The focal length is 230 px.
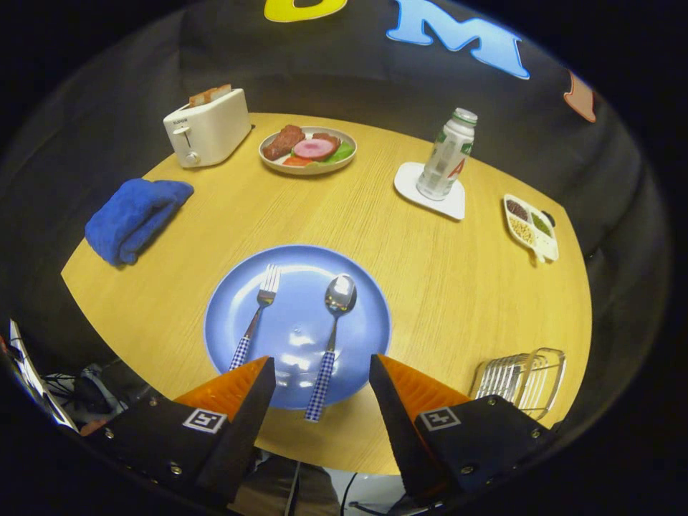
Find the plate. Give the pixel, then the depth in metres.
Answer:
(297, 325), 0.241 metres

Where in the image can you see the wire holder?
[524, 380]

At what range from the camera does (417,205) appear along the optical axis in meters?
0.39

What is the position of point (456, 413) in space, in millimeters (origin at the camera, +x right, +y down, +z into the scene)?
(46, 67, 64)

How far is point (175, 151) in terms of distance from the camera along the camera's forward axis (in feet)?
1.11

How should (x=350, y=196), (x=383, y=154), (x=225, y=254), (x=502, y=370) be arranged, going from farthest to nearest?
1. (x=383, y=154)
2. (x=350, y=196)
3. (x=225, y=254)
4. (x=502, y=370)

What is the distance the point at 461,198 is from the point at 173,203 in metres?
0.52

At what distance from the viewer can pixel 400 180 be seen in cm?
41.5

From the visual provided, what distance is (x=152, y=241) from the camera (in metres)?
0.29

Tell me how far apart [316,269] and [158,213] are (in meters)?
0.28

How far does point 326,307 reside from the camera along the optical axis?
257 millimetres

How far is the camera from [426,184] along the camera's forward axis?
38.3 centimetres

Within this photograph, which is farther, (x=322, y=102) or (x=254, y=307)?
(x=322, y=102)

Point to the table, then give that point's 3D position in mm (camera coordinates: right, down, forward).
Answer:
(435, 287), at (124, 44, 299)

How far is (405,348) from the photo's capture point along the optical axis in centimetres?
24.4

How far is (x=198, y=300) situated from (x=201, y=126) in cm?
34.5

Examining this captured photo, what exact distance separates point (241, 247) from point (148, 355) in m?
0.22

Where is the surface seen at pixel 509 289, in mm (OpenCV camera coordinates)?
(269, 55, 308)

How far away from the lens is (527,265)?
1.129 ft

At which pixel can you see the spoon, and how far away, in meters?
(333,330), 0.240 meters

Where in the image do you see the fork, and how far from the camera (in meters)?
[256, 312], 0.237 meters

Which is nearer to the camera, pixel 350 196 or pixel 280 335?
pixel 280 335
